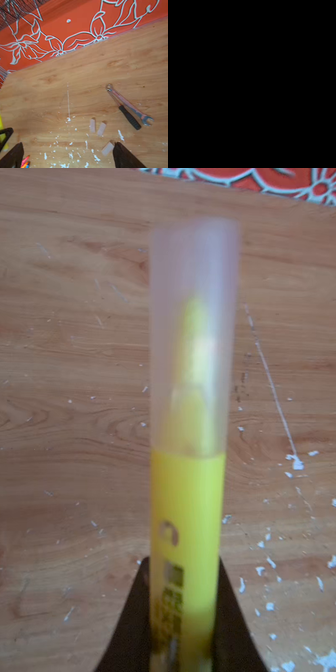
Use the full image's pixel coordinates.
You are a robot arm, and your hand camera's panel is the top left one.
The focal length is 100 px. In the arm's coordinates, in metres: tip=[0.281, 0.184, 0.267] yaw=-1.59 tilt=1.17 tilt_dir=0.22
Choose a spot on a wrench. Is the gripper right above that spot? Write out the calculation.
Wrench: at (131, 107)
Going straight down, the gripper lands at: (113, 163)
Gap right in the picture ≈ 0.086 m
Gap up in the picture ≈ 0.129 m
Picture right, in the arm's axes = (cos(yaw), sin(yaw)) = (cos(-1.59), sin(-1.59)) = (-0.019, -1.000)
Picture up, in the arm's axes = (-sin(yaw), cos(yaw)) = (1.000, -0.019)
Move = gap right × picture right + gap up × picture up = 0.086 × (-0.019, -1.000) + 0.129 × (1.000, -0.019) = (0.127, -0.088) m
Goal = tip + move = (0.281, 0.184) + (0.127, -0.088) = (0.408, 0.096) m
Length of the move = √(0.127² + (-0.088)²) = 0.155 m
Lined up (within 0.02 m)? 0.155 ≥ 0.02, so no
